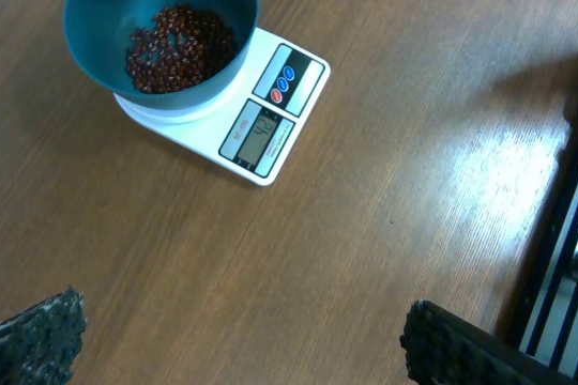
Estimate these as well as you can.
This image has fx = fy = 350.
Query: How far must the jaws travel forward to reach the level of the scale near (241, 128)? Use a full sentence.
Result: The approach depth from the fingertips to the scale is about 10.9 in.
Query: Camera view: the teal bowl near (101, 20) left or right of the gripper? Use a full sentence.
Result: Relative to the gripper, the teal bowl is on the left.
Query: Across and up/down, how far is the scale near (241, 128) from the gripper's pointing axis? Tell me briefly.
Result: The gripper should go 0.3 in left and 1.0 in down.
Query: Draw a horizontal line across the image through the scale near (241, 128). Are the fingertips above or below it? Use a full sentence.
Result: The fingertips appear below the scale near (241, 128) in the image.
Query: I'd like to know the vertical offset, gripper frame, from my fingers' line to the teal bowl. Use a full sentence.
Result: The gripper's vertical error to the teal bowl, expressed in its own frame, is 3.0 in up.
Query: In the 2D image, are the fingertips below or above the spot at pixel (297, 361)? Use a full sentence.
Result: The fingertips appear above the spot at pixel (297, 361) in the 2D image.
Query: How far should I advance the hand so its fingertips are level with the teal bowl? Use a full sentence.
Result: Only counting the approach direction, the teal bowl is forward of the fingertip plane by 11.8 in.
